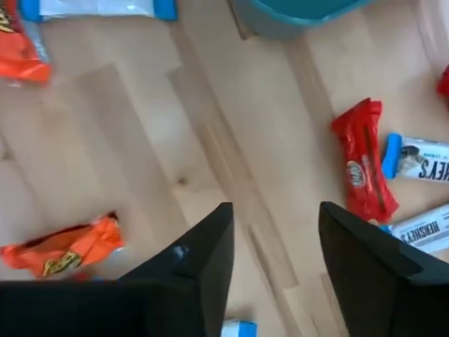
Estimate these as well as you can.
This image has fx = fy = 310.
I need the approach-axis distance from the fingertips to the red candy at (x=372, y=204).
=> 9.4 centimeters
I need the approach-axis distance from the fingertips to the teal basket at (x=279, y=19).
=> 5.2 centimeters
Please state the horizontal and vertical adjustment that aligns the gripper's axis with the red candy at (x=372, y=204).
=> 7.1 centimeters to the right / 4.4 centimeters down
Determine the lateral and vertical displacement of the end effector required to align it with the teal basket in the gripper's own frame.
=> 0.0 centimeters to the left / 6.9 centimeters up
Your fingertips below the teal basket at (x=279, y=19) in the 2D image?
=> yes
